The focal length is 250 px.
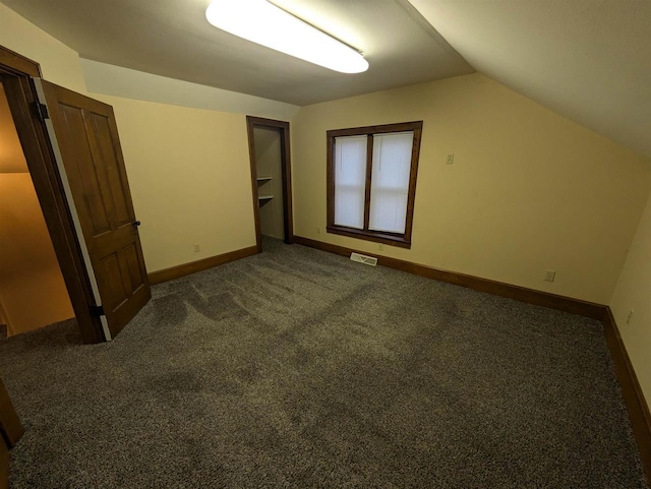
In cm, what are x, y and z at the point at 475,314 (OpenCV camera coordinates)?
(148, 69, 246)

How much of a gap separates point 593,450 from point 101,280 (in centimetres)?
335

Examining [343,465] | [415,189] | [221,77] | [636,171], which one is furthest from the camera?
[415,189]

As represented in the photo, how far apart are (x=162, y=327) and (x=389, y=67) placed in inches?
126

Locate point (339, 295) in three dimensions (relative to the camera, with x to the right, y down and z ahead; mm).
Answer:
(157, 580, 2850)

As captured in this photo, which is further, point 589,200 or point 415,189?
point 415,189

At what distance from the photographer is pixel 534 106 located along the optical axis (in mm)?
2299

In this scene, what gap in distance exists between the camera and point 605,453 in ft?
4.09

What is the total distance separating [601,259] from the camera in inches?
89.0

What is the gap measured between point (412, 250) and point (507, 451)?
2341 mm

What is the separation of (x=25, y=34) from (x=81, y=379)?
234 centimetres

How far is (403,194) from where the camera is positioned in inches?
133

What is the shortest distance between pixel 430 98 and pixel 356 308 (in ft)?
8.21

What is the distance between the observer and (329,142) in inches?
151

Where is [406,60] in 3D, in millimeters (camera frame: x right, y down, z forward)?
(708, -1613, 2188)

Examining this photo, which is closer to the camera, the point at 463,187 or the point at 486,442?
the point at 486,442

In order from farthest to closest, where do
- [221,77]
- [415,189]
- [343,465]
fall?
[415,189] → [221,77] → [343,465]

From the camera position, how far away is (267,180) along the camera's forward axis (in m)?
4.90

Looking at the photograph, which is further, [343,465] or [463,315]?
[463,315]

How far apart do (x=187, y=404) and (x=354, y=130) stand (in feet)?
11.4

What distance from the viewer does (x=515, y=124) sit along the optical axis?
242cm

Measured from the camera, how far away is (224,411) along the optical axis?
1.49m

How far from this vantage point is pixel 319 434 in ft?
4.43
